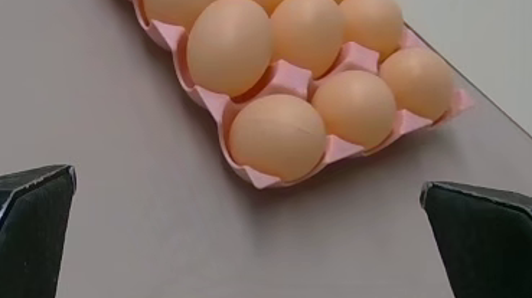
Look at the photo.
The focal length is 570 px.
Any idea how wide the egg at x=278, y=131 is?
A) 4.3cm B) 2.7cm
A)
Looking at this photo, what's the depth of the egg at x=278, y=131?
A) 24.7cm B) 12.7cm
A)
